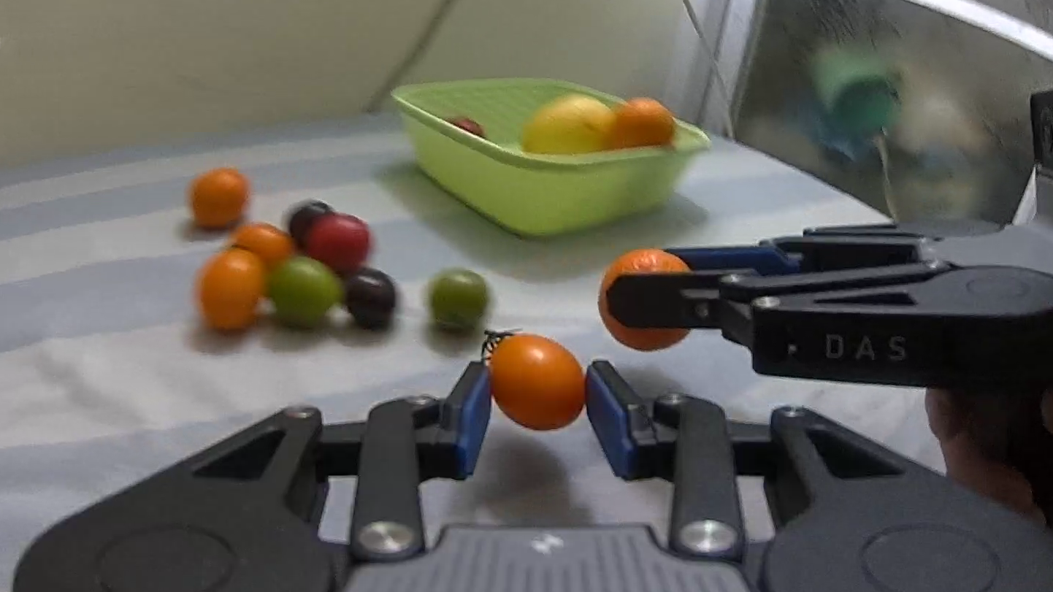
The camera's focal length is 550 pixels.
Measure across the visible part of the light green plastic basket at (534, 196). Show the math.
Physical size ≈ 18.4 cm
Edge pixels: (417, 160), (698, 153)
Size in pixels = √((698 - 417)² + (160 - 153)²) = 281 px
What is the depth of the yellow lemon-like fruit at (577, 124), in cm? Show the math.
Physical size ≈ 5.4 cm
Edge pixels: (526, 124), (611, 124)
Size in pixels = 611 - 526 = 85 px
Distance = focal length · physical size / size in pixels = 550 · 5.4 / 85 = 34.9 cm
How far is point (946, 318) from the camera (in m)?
0.098
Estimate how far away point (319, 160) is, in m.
0.374
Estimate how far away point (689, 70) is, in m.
0.717
